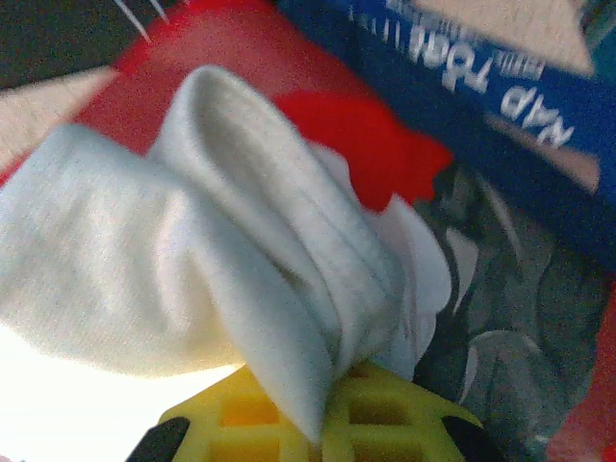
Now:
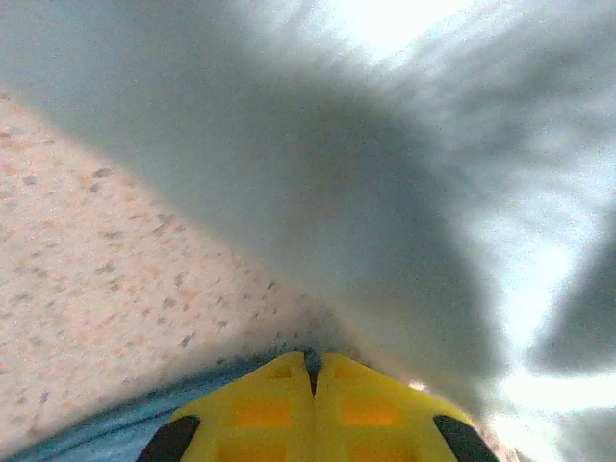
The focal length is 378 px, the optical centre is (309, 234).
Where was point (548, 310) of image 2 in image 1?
out of view
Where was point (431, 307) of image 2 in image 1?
out of view
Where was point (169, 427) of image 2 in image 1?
on the gripper
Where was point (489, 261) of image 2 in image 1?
out of view
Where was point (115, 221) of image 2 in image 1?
out of view
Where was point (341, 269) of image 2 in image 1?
out of view
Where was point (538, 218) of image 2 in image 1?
out of view
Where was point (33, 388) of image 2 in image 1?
out of view
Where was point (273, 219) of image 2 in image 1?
out of view
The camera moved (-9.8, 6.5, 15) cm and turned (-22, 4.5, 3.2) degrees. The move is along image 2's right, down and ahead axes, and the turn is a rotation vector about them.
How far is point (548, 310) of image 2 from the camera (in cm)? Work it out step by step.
Same point in image 1: out of view, so can't triangulate
Estimated depth ≈ 10.2 cm
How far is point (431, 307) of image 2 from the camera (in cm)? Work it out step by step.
Same point in image 1: out of view, so can't triangulate
Estimated depth ≈ 10.4 cm
